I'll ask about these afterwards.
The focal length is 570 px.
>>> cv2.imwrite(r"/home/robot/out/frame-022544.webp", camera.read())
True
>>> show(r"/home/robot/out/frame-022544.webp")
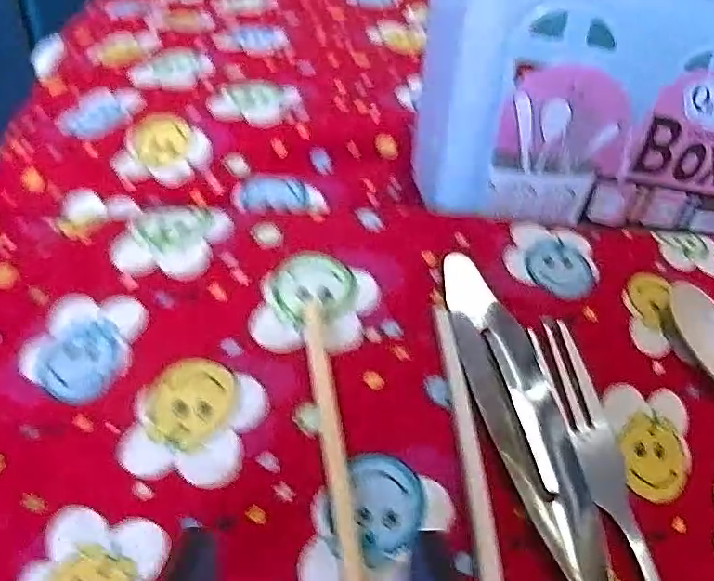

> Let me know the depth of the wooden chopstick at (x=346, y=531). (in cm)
Around 12.7 cm.
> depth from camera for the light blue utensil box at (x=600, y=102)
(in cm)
Around 18.1 cm.
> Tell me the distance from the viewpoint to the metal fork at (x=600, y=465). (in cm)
Around 14.7 cm.
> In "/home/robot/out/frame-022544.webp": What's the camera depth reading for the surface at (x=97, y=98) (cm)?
Around 25.2 cm.
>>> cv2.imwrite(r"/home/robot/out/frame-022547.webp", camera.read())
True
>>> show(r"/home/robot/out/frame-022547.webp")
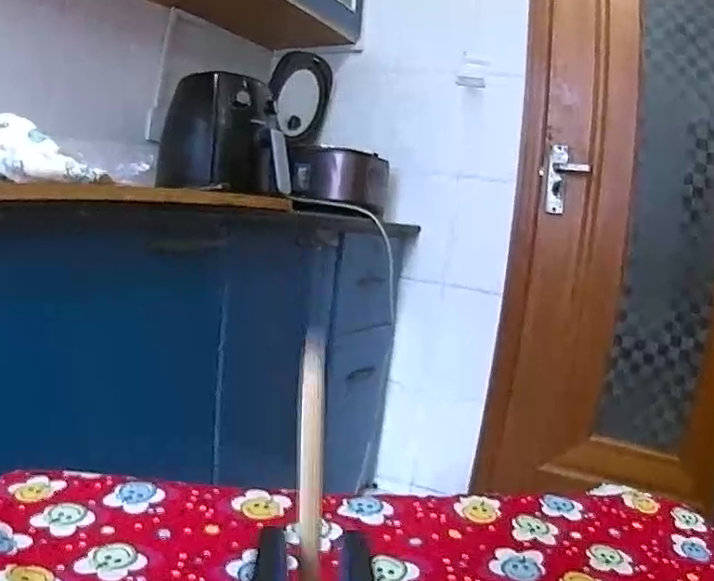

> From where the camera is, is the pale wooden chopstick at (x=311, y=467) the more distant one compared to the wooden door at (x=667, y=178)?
No.
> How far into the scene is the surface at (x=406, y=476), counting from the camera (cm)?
Around 161.5 cm.
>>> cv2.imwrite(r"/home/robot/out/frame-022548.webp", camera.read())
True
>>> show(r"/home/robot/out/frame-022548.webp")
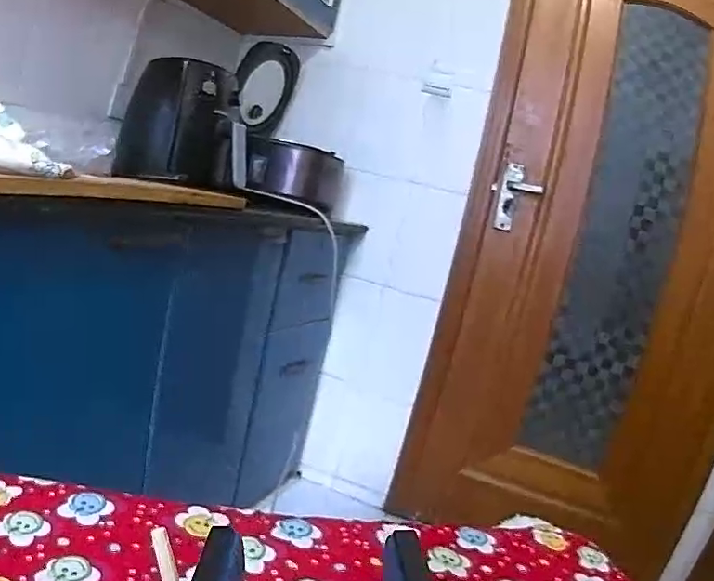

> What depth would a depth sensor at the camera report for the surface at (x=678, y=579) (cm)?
Around 125.3 cm.
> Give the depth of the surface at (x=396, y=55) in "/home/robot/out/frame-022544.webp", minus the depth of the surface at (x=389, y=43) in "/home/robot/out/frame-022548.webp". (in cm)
-124.0 cm.
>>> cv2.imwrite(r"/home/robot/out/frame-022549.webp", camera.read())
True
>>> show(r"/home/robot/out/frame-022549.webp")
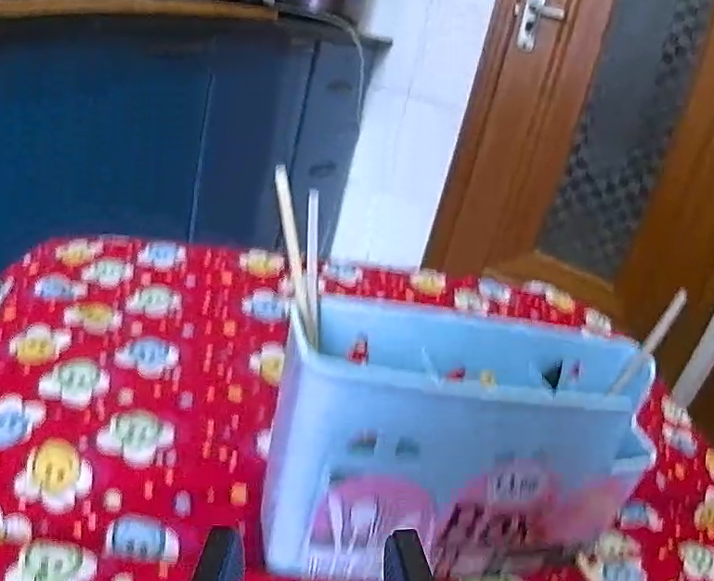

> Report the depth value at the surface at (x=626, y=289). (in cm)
Around 152.3 cm.
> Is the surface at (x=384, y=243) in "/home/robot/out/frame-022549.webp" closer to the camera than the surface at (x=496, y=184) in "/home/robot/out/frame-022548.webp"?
No.
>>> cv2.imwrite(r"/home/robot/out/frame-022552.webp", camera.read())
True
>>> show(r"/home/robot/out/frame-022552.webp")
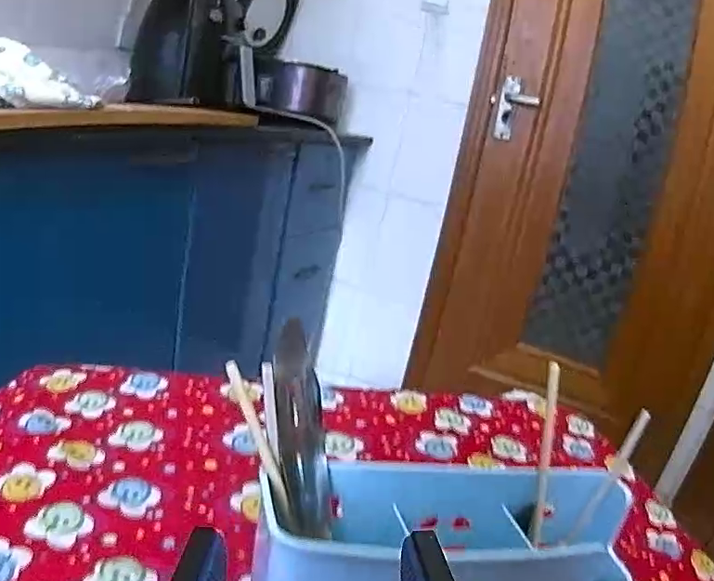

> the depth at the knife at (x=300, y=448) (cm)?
Around 23.2 cm.
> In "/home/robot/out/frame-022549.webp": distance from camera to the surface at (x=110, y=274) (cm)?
Around 42.7 cm.
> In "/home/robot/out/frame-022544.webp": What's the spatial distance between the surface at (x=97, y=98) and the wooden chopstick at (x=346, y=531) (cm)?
Around 23.4 cm.
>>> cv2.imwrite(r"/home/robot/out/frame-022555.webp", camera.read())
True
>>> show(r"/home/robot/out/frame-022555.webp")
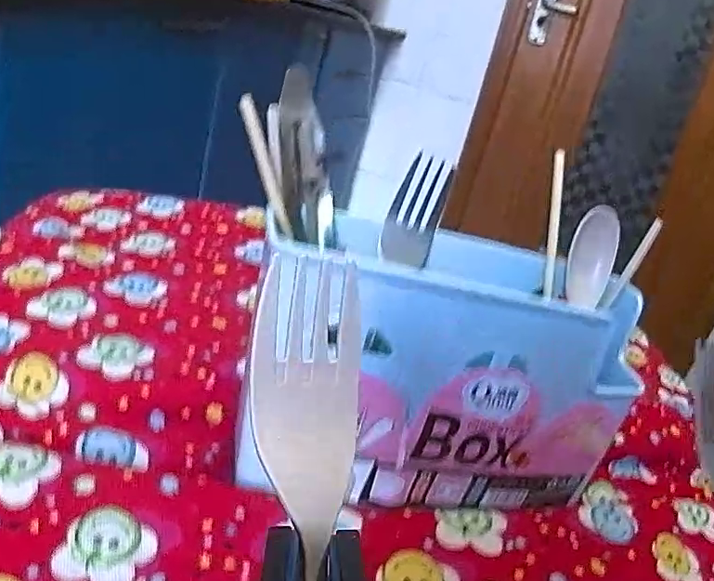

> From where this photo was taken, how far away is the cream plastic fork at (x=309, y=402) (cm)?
Around 12.7 cm.
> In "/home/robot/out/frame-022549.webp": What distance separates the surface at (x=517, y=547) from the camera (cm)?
Around 24.9 cm.
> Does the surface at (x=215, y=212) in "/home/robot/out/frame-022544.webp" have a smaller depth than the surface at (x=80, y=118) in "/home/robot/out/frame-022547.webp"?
Yes.
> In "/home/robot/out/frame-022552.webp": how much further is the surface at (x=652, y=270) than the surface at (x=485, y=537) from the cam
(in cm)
Around 116.5 cm.
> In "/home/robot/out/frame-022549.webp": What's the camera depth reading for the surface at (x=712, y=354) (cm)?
Around 139.5 cm.
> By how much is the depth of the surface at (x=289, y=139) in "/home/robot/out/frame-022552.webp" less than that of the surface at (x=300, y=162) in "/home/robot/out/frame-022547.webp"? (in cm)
18.9 cm.
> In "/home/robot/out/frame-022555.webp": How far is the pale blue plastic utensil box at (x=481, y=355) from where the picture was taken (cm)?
Around 22.2 cm.
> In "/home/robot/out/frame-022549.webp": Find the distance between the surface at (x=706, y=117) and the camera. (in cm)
Around 128.4 cm.
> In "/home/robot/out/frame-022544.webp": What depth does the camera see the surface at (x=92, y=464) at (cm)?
Around 13.6 cm.
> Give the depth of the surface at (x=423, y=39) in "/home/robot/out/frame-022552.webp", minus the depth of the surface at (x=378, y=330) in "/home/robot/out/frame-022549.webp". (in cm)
125.7 cm.
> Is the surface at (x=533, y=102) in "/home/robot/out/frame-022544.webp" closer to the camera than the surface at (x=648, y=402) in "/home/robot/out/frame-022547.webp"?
Yes.
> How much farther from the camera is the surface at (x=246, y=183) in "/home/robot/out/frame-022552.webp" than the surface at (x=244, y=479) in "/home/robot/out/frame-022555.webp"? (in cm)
87.5 cm.
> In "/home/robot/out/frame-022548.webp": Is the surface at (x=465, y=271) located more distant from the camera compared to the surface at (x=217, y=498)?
Yes.
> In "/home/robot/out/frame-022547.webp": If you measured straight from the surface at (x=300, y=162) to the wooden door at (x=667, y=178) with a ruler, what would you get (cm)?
Around 91.6 cm.
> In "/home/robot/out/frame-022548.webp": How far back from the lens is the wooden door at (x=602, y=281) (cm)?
Around 138.7 cm.
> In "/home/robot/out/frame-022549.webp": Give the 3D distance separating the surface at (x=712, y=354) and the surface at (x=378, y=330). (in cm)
Around 151.6 cm.
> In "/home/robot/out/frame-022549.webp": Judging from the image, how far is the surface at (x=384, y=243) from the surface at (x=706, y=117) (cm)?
Around 102.9 cm.
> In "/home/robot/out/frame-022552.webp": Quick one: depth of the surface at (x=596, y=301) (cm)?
Around 150.6 cm.
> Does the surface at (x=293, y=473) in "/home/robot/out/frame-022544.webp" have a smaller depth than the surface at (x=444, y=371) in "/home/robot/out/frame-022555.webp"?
Yes.
